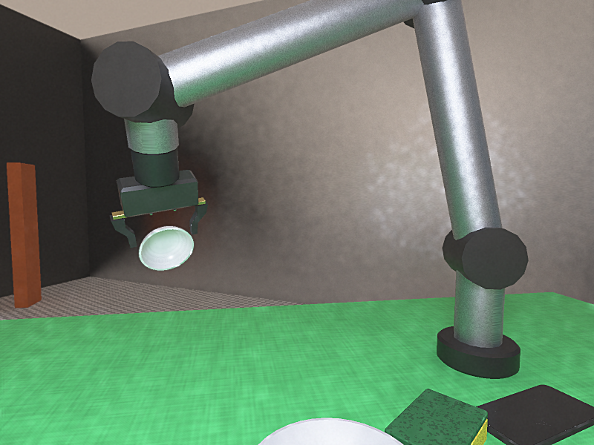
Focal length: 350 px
<question>Can you measure the bowl at (165, 248) to the spot at (578, 88)?</question>
<answer>2.67m or so.</answer>
<question>How far is the spot at (517, 76) from the spot at (509, 183)?</question>
<answer>My estimate is 0.70m.</answer>
<question>Straight-line distance, the spot at (283, 168) to the spot at (425, 55)?</question>
<answer>~2.46m</answer>
<question>Need depth of the bowl at (165, 248) from the camera.</question>
<answer>I'd say 0.59m.</answer>
<question>Which is the closer of the two, the spot at (400, 435) or the spot at (425, 55)?</question>
<answer>Should be the spot at (400, 435).</answer>
<question>What distance is the spot at (517, 76) from the camera at?</question>
<answer>I'd say 2.28m.</answer>
